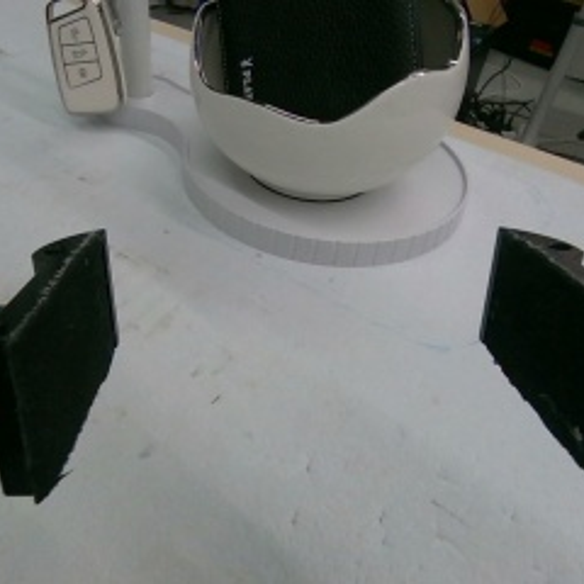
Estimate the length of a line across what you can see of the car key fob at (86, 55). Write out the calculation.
Physical size ≈ 3.9 cm
Opposite edges: (53, 60), (118, 51)
Size in the image = √((118 - 53)² + (60 - 51)²) = 66 px
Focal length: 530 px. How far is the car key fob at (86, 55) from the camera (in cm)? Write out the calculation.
Depth = focal length · physical size / size in the image = 530 · 3.9 / 66 = 31.3 cm
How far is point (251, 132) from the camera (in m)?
0.24
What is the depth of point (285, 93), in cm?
25.3
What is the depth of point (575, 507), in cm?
17.7
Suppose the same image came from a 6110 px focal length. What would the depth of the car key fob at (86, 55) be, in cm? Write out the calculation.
Depth = focal length · physical size / size in the image = 6110 · 3.9 / 66 = 361.0 cm
